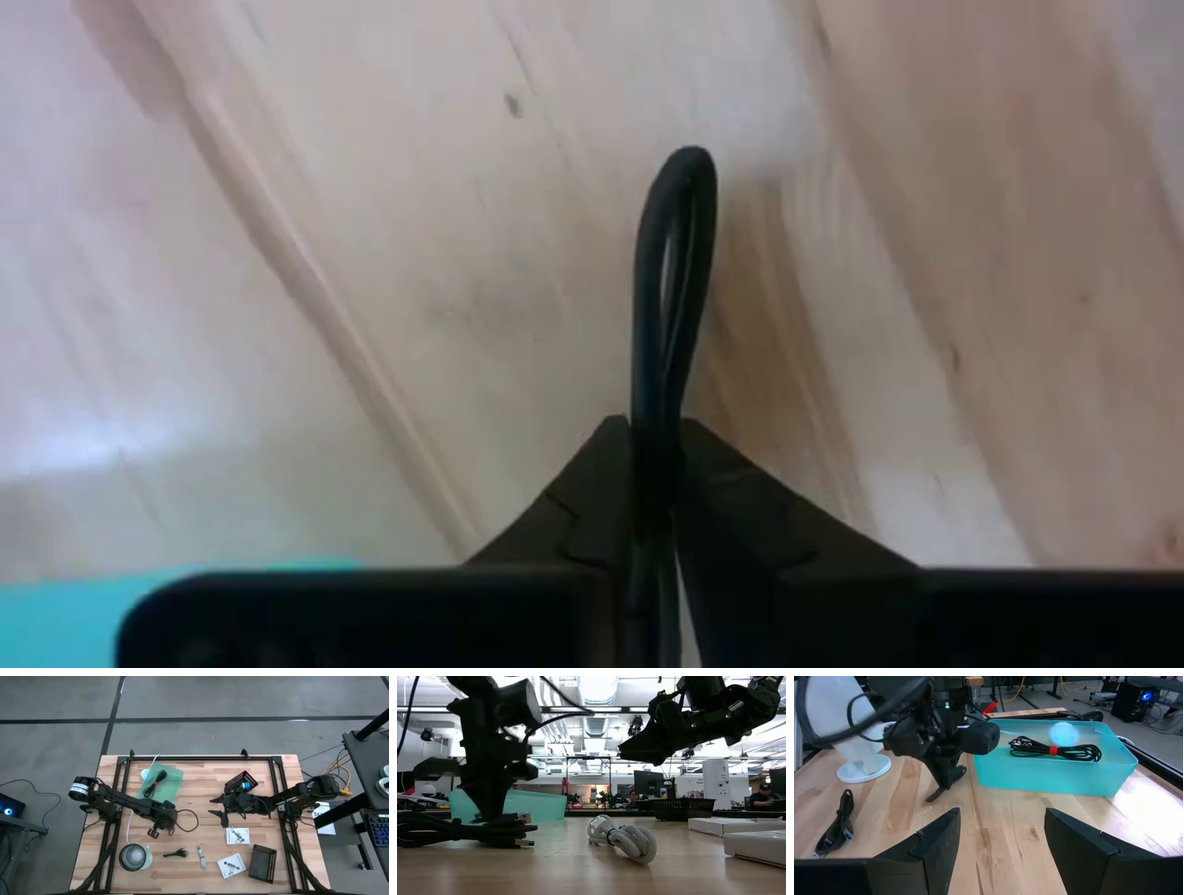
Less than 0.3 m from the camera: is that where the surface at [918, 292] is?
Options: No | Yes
Yes
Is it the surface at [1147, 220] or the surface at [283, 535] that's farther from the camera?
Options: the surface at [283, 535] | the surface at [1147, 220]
the surface at [283, 535]
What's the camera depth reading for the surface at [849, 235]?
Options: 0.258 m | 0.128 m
0.128 m
